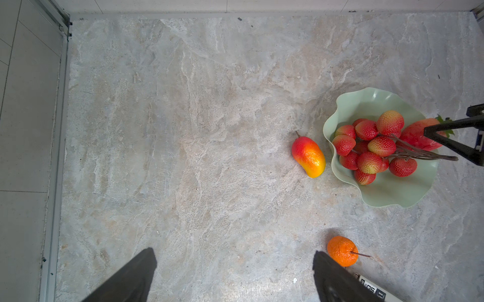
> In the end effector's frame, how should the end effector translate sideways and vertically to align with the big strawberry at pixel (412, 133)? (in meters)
Right by 0.357 meters, down by 0.034 meters.
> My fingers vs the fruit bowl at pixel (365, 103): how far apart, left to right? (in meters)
Right by 0.283 meters.
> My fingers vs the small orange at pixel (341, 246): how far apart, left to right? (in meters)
Right by 0.196 meters.
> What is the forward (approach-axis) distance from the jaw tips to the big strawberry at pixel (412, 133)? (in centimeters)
26.3 centimeters.
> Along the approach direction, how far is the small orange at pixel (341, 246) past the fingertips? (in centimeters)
14.8 centimeters.
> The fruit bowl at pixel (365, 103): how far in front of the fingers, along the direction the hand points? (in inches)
12.5 inches.
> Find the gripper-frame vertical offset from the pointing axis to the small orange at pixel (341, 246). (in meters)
Down by 0.202 meters.
